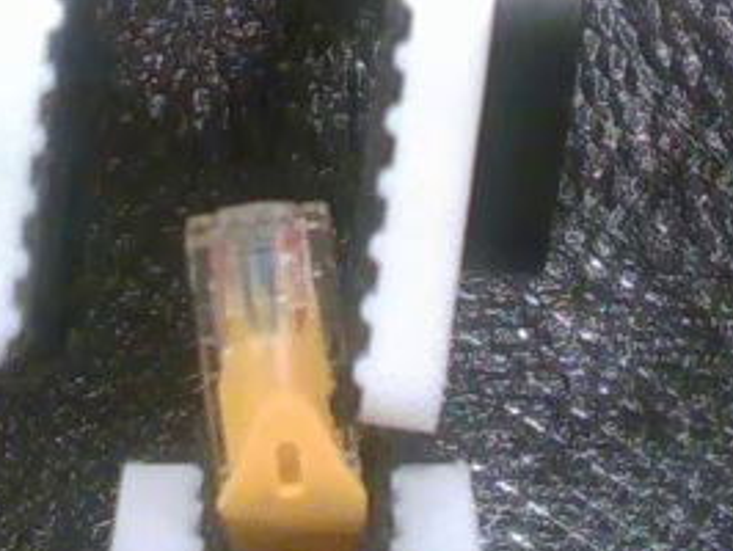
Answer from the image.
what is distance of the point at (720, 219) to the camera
45.1 cm

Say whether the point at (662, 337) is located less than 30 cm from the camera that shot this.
Nope

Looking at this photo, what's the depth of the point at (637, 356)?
44.6 cm

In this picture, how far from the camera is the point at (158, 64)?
45.5 cm

